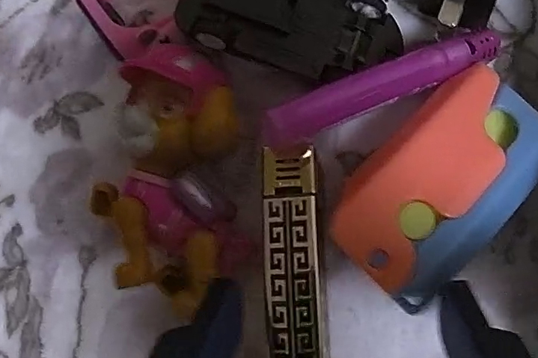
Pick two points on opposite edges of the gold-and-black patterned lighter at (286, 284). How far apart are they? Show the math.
Real size ≈ 1.6 cm
Edges: (264, 286), (321, 283)
Size in pixels = sqrt((321 - 264)^2 + (286 - 283)^2) = 57 px
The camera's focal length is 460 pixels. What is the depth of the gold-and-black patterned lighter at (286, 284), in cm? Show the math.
Depth = focal length * real size / size in pixels = 460 * 1.6 / 57 = 12.9 cm
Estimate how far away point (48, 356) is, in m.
0.14
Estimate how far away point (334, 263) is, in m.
0.14
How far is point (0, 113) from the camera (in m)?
0.17
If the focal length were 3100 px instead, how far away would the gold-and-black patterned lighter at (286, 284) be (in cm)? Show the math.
Depth = focal length * real size / size in pixels = 3100 * 1.6 / 57 = 87.0 cm
